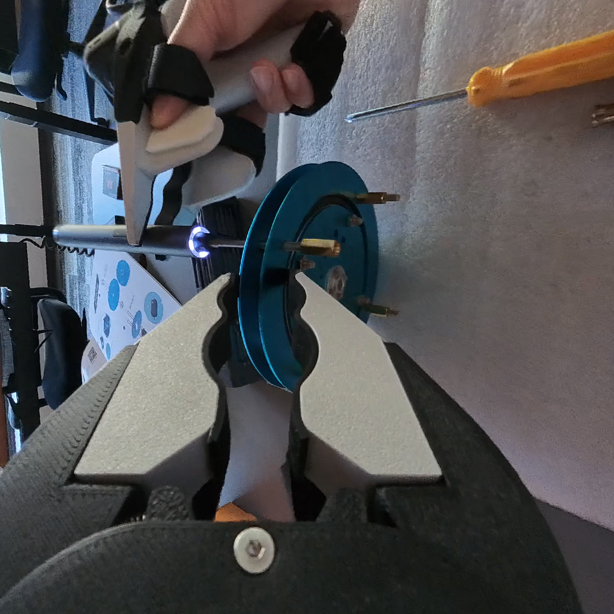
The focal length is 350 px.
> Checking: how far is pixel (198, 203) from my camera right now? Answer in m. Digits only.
0.210
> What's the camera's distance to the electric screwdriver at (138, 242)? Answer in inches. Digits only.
7.1
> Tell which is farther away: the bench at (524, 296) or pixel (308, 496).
pixel (308, 496)
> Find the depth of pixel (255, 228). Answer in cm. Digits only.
14.0
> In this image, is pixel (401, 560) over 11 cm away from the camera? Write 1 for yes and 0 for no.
0
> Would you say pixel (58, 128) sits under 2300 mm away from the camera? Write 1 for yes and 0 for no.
1
